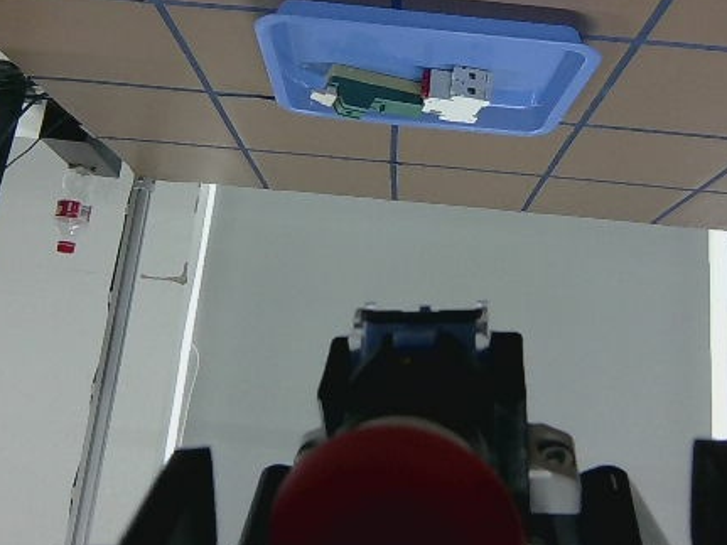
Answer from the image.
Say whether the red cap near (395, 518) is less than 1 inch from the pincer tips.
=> yes
